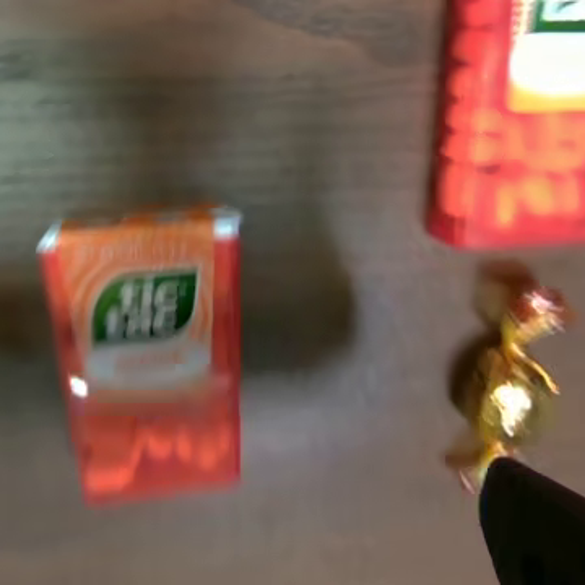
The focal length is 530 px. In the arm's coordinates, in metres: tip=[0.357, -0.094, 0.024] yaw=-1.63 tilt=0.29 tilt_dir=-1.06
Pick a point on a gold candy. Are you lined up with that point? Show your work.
Gold candy: pixel (506, 382)
Going straight down, the gripper lands at: (201, 430)
Gap right in the picture ~ 0.079 m
Gap up in the picture ~ 0.001 m
Picture right, in the arm's axes = (cos(yaw), sin(yaw)) = (cos(-1.63), sin(-1.63)) = (-0.059, -0.998)
Picture up, in the arm's axes = (-sin(yaw), cos(yaw)) = (0.998, -0.059)
Move = gap right * picture right + gap up * picture up = 0.079 * (-0.059, -0.998) + 0.001 * (0.998, -0.059) = (-0.004, -0.079) m
New position = tip + move = (0.357, -0.094) + (-0.004, -0.079) = (0.353, -0.173) m
Distance to move = sqrt((-0.004)**2 + (-0.079)**2) = 0.079 m
Lined up (within 0.02 m)? 0.079 >= 0.02, so no
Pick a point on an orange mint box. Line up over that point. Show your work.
Orange mint box: pixel (142, 340)
Going straight down, the gripper lands at: (201, 430)
Gap right in the picture ~ -0.012 m
Gap up in the picture ~ 0.022 m
Picture right, in the arm's axes = (cos(yaw), sin(yaw)) = (cos(-1.63), sin(-1.63)) = (-0.059, -0.998)
Picture up, in the arm's axes = (-sin(yaw), cos(yaw)) = (0.998, -0.059)
Move = gap right * picture right + gap up * picture up = -0.012 * (-0.059, -0.998) + 0.022 * (0.998, -0.059) = (0.023, 0.011) m
New position = tip + move = (0.357, -0.094) + (0.023, 0.011) = (0.380, -0.083) m
Distance to move = sqrt(0.023**2 + 0.011**2) = 0.025 m
Lined up to begin with (within 0.02 m)? 0.025 >= 0.02, so no
